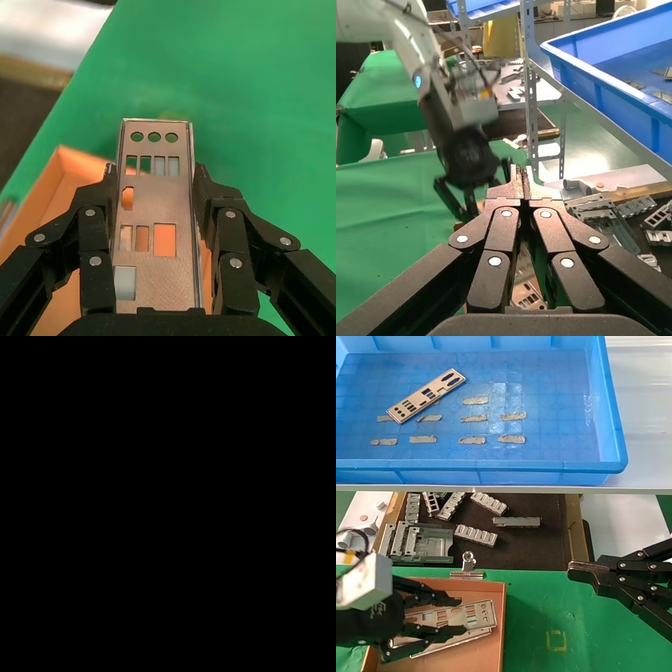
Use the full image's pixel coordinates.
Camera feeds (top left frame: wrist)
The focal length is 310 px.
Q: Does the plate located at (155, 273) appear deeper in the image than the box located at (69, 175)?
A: no
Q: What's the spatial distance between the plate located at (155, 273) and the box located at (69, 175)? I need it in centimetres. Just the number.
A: 21.5
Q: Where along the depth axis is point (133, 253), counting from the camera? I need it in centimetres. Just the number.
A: 14.6
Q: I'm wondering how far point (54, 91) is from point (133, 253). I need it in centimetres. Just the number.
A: 41.7
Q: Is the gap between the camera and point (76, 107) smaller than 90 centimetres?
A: yes
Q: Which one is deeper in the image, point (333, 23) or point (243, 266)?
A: point (333, 23)
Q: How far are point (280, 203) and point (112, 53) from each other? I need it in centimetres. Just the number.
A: 30.6
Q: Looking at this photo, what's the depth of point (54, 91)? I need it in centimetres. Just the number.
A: 48.9
